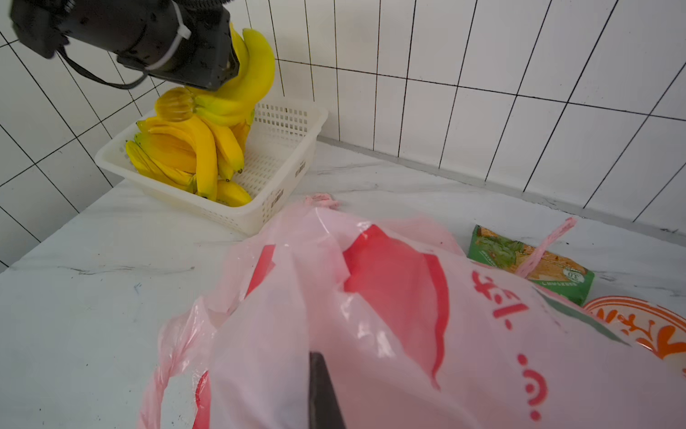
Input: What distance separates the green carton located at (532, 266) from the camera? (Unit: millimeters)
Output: about 406 mm
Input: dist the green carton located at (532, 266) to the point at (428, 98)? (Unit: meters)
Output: about 0.275 m
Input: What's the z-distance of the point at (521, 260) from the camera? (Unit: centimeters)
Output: about 41.5 cm
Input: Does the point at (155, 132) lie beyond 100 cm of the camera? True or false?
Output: false
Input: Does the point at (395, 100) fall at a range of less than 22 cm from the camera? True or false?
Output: false
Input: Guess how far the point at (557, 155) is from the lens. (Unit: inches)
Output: about 19.1 in
